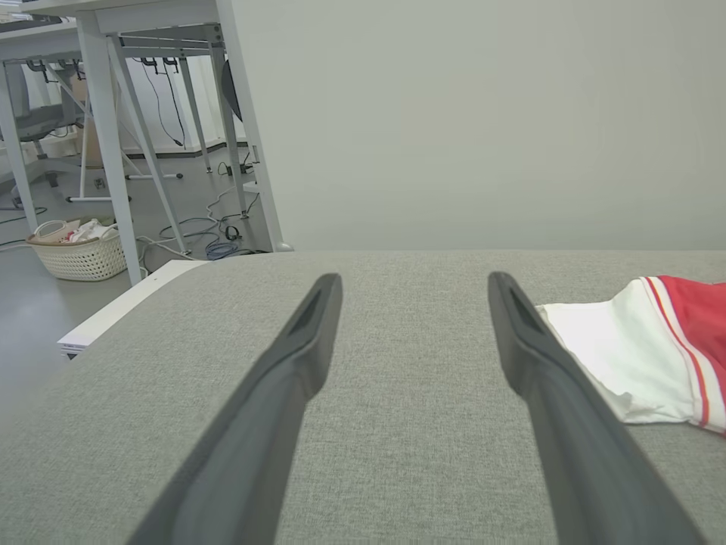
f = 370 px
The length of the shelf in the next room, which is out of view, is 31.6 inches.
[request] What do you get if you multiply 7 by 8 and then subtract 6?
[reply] It comes to 50.
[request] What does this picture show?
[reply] A robot gripper reaches over a grey fabric-like surface with a piece of cloth on it, in front of a pale panel.
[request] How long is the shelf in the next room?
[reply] The shelf in the next room is 31.6 inches long.
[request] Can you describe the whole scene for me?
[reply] Two dark gripper fingers extend over a grey textured tabletop, with a red and white cloth lying at the right. A plain pale panel stands behind the table. To the left, the room beyond has white table legs, an office chair, loose cables and a cream basket on a grey floor.
[request] The surface at column 213, row 138 is less than 2 metres from camera, true?
[reply] No
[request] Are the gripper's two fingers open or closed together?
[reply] The two fingers are open, with a clear gap between them.
